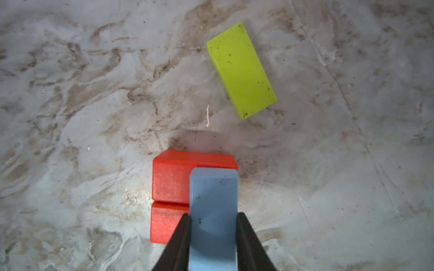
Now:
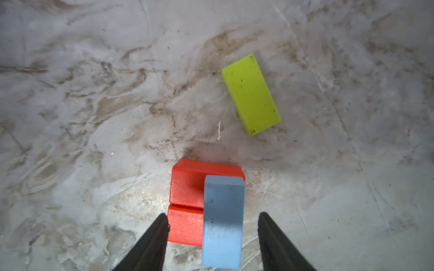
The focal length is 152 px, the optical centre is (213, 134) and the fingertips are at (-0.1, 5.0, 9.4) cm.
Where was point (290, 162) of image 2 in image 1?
[289, 147]
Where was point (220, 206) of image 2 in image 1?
[209, 203]
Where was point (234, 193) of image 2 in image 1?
[225, 188]
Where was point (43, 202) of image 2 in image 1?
[15, 206]
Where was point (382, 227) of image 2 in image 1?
[391, 214]
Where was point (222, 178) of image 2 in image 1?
[211, 171]
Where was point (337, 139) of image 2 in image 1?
[341, 119]
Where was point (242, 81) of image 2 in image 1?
[230, 55]
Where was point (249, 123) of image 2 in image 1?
[240, 104]
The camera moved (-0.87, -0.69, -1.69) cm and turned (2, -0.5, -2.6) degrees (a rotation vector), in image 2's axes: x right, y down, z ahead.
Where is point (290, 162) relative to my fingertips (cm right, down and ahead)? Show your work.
Match in image 1: (289, 147)
Lens distortion: small
With the camera's turn undone = (289, 147) rotated by (-2, 0.5, 2.6) degrees = (290, 156)
Parallax in y = 156 − 162 = -6 px, too small to triangulate
Estimated depth ≈ 14.8 cm
Right of the camera ≈ 7.5 cm
Down from the camera ≈ 2.5 cm
From the fingertips = (right, down, depth) − fingertips = (7.5, 2.5, 14.8) − (-0.1, 5.0, 9.4) = (7.6, -2.5, 5.4) cm
Between the fingers? no
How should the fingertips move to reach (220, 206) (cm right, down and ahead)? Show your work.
Match in image 1: (209, 203)
Lens distortion: small
With the camera's turn undone = (209, 203) rotated by (-2, 0.5, 2.6) degrees = (207, 209)
Parallax in x = 207 − 220 = -13 px
Pixels from centre = 207 − 213 = -6 px
Depth = (focal length × move right − pixels from centre × move ahead) ÷ parallax = (152 × (-0.87) − (-6) × (-1.69)) ÷ (-13) = (-132.24 − 10.14) ÷ (-13) = -142.38 ÷ (-13) = 11.0 cm
Right of the camera ≈ 0.5 cm
Down from the camera ≈ 4.8 cm
From the fingertips = (right, down, depth) − fingertips = (0.5, 4.8, 11.0) − (-0.1, 5.0, 9.4) = (0.6, -0.2, 1.6) cm
Between the fingers? maybe
